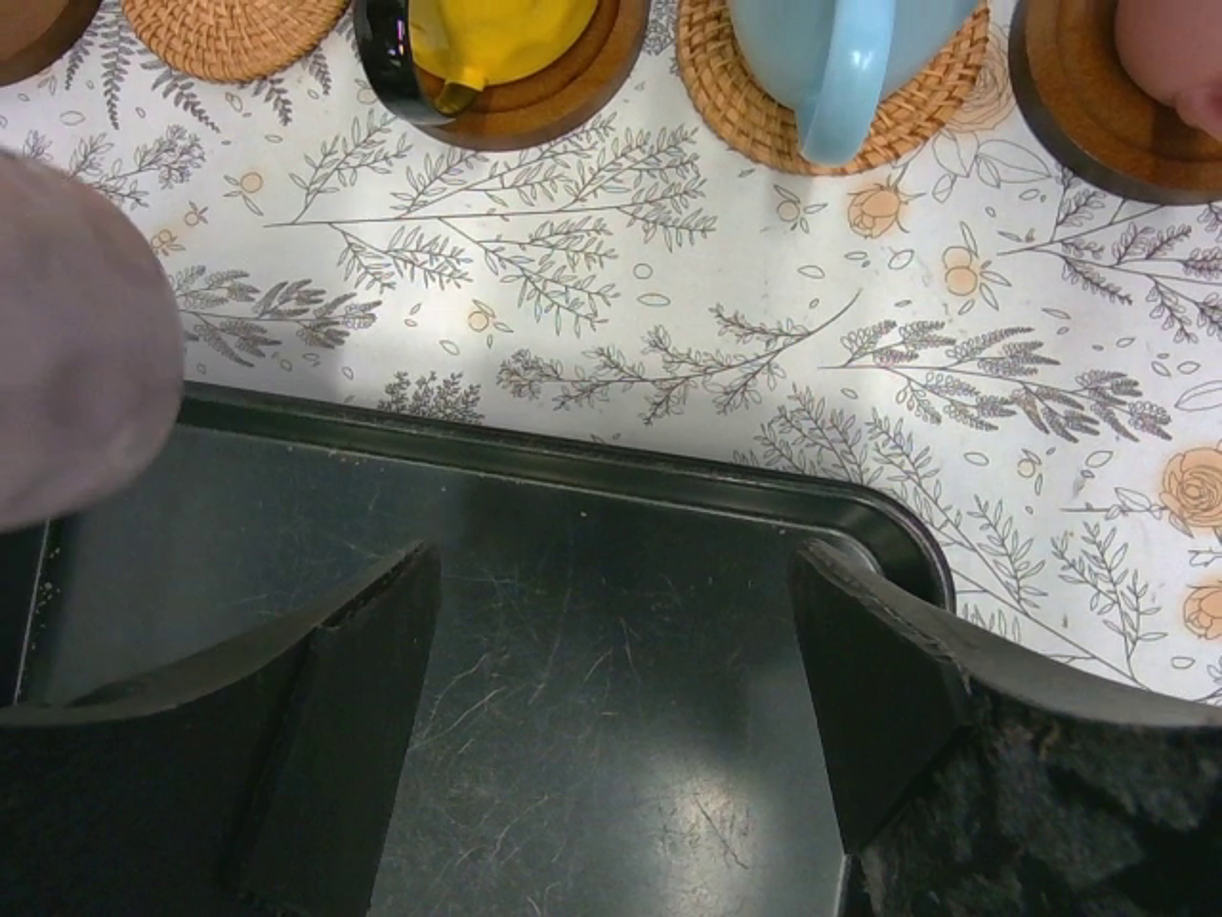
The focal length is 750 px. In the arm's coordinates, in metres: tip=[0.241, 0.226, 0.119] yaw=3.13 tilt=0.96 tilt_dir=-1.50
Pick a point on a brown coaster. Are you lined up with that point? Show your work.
Brown coaster: at (1089, 113)
Spot straight below the gripper: (657, 546)
Gap right in the picture ≈ 0.144 m
Gap up in the picture ≈ 0.142 m
Picture right, in the arm's axes = (cos(yaw), sin(yaw)) = (cos(3.13), sin(3.13)) = (-1.000, 0.012)
Picture up, in the arm's axes = (-sin(yaw), cos(yaw)) = (-0.012, -1.000)
Move = gap right × picture right + gap up × picture up = 0.144 × (-1.000, 0.012) + 0.142 × (-0.012, -1.000) = (-0.146, -0.140) m
Goal = tip + move = (0.241, 0.226) + (-0.146, -0.140) = (0.095, 0.086) m
Distance to move = √((-0.146)² + (-0.140)²) = 0.202 m
Lined up (within 0.02 m)? 0.202 ≥ 0.02, so no
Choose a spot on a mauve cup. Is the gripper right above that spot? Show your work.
Mauve cup: at (90, 333)
Spot straight below the gripper: (657, 546)
Gap right in the picture ≈ -0.104 m
Gap up in the picture ≈ 0.046 m
Picture right, in the arm's axes = (cos(yaw), sin(yaw)) = (cos(3.13), sin(3.13)) = (-1.000, 0.012)
Picture up, in the arm's axes = (-sin(yaw), cos(yaw)) = (-0.012, -1.000)
Move = gap right × picture right + gap up × picture up = -0.104 × (-1.000, 0.012) + 0.046 × (-0.012, -1.000) = (0.103, -0.047) m
Goal = tip + move = (0.241, 0.226) + (0.103, -0.047) = (0.344, 0.179) m
Distance to move = √(0.103² + (-0.047)²) = 0.113 m
Lined up (within 0.02 m)? 0.113 ≥ 0.02, so no
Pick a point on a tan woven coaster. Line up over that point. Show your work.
Tan woven coaster: at (214, 39)
Spot straight below the gripper: (657, 546)
Gap right in the picture ≈ -0.167 m
Gap up in the picture ≈ 0.193 m
Picture right, in the arm's axes = (cos(yaw), sin(yaw)) = (cos(3.13), sin(3.13)) = (-1.000, 0.012)
Picture up, in the arm's axes = (-sin(yaw), cos(yaw)) = (-0.012, -1.000)
Move = gap right × picture right + gap up × picture up = -0.167 × (-1.000, 0.012) + 0.193 × (-0.012, -1.000) = (0.165, -0.195) m
Goal = tip + move = (0.241, 0.226) + (0.165, -0.195) = (0.406, 0.031) m
Distance to move = √(0.165² + (-0.195)²) = 0.255 m
Lined up already (within 0.02 m)? 0.255 ≥ 0.02, so no
